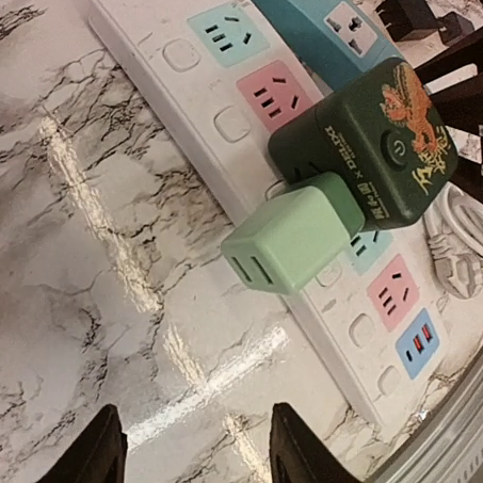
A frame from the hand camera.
**After rotating the frame by 180°, which direction from the charger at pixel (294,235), left or right, would you look to find the white power strip?**
right

**Going straight to the dark green plug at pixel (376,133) from the teal outlet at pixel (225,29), does the wrist move toward the image's left or right side?**
right

**With y pointing up, when moving the mouse from the charger to the white power strip, is the vertical offset positive or negative?**
positive

**Ranking the objects by how close they appear to the image's bottom edge, closest first, does the white power strip rank above the charger?**
no

**Left or right: which direction should I push the dark green plug to close its gap with the photo's centre line?**
left

**If this photo were printed on thin paper and viewed through the back against a light, would the white power strip appear to the right or left of the charger?**
right

